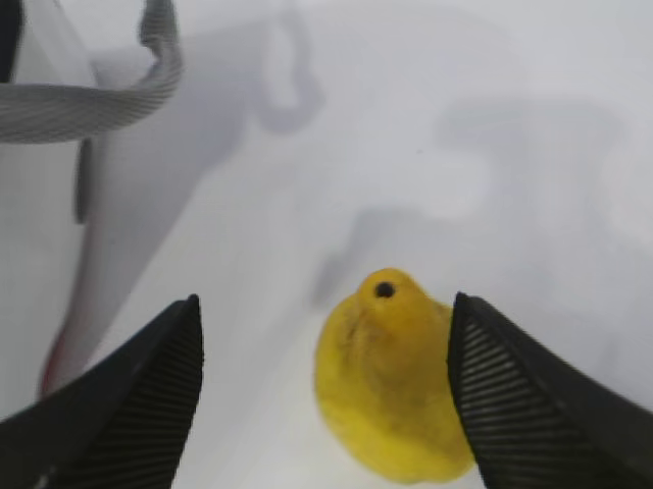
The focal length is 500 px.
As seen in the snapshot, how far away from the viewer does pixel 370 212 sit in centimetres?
25.4

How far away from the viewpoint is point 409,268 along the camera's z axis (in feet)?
0.78

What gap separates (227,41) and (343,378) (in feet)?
0.77

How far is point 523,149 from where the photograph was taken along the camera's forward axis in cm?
27.2

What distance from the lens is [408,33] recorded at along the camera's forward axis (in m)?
0.32

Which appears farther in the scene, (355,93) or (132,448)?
(355,93)

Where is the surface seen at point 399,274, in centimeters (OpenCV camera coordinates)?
(2.2, 1.5, 15.7)

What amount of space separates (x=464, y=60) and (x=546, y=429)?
10.71 inches

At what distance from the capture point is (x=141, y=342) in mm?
94

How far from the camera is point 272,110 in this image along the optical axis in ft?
0.95

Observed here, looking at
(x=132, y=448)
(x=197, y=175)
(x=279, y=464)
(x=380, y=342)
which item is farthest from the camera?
(x=197, y=175)

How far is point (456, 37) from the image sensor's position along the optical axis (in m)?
0.32

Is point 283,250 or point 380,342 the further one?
point 283,250

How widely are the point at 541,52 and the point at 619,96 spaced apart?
0.05 meters

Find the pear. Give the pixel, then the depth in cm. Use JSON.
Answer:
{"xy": [393, 387], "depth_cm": 15.6}

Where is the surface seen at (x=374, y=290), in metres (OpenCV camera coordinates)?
(0.014, 0.020, 0.153)

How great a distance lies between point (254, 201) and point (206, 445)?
0.12 metres

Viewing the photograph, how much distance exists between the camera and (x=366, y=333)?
155mm
